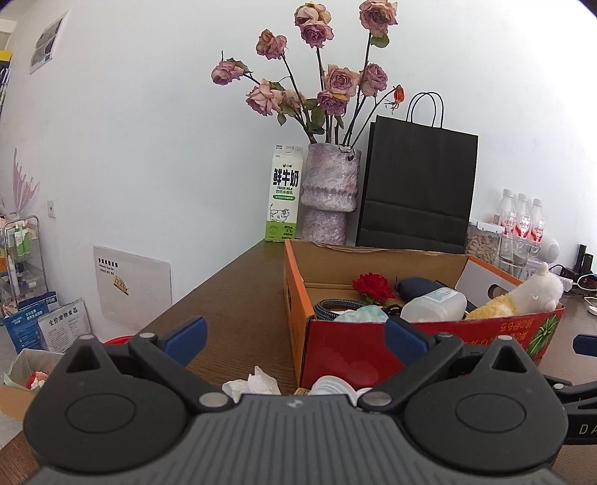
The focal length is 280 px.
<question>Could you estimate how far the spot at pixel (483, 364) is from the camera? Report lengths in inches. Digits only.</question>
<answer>2.7</answer>
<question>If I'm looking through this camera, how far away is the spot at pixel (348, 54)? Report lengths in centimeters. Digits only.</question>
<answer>61.3</answer>
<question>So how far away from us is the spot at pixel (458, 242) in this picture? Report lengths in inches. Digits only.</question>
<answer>22.4</answer>
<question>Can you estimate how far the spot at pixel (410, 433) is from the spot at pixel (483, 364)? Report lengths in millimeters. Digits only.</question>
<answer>42</answer>
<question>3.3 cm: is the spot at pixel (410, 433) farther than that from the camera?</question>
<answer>yes</answer>
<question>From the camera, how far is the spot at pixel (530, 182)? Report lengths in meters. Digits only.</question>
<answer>0.583</answer>
